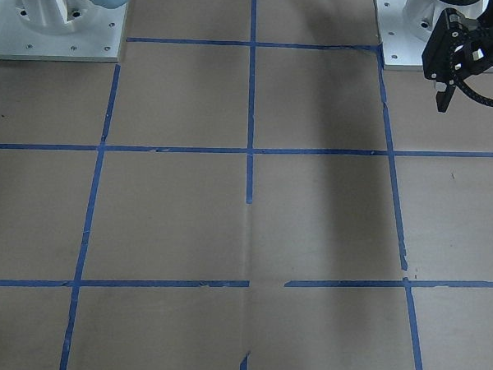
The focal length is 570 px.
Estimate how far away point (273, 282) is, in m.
0.857
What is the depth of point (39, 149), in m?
0.950
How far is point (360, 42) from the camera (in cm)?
110.3
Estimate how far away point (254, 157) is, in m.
0.962
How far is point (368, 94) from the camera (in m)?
1.044
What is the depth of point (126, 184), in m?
0.934
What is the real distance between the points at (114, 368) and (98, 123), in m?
0.425
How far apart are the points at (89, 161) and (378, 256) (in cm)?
49.6
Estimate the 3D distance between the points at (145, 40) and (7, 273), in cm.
49.6
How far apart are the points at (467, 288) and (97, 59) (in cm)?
75.6
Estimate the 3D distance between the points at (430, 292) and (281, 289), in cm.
22.6
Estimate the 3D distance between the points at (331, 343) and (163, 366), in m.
0.236
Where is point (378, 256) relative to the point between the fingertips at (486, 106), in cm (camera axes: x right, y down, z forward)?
-5.8, 17.9, 32.3
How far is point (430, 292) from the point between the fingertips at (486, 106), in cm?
38.1
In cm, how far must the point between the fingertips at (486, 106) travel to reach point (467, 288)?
38.7
